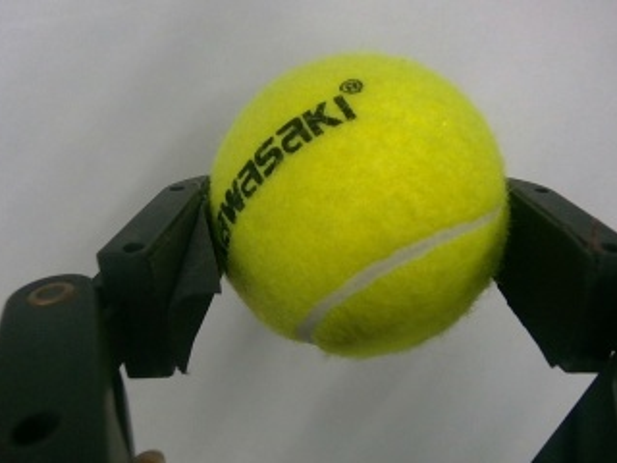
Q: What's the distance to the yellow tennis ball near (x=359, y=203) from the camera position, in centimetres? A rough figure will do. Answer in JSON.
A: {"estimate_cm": 6}
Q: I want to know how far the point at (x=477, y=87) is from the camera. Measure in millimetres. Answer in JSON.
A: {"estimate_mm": 166}
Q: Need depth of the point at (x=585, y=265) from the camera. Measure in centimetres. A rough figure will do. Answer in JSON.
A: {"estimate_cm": 7}
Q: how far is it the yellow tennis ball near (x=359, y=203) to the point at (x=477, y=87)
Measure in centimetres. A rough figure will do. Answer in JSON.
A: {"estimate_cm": 13}
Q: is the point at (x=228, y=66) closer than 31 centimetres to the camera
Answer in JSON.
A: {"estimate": true}
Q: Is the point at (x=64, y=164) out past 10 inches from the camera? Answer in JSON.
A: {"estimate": false}
